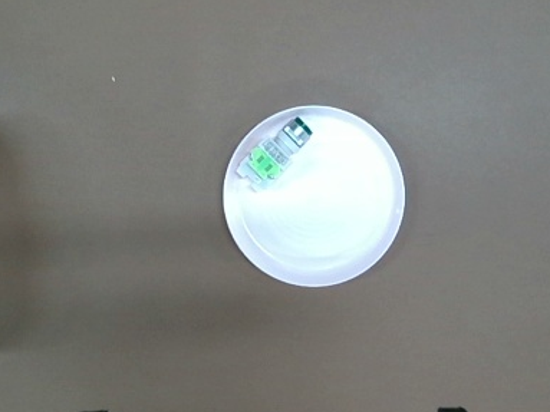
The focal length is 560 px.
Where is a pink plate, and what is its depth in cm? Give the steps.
Position in the image: (328, 217)
Endpoints: (223, 195), (405, 195)
Size in the image = 405 - 223 = 182 px
Real size ≈ 18.7 cm
Depth = focal length × real size / size in the image = 560 × 18.7 / 182 = 57.5 cm
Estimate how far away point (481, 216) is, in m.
0.582
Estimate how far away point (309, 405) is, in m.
0.607
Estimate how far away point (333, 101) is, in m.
0.571
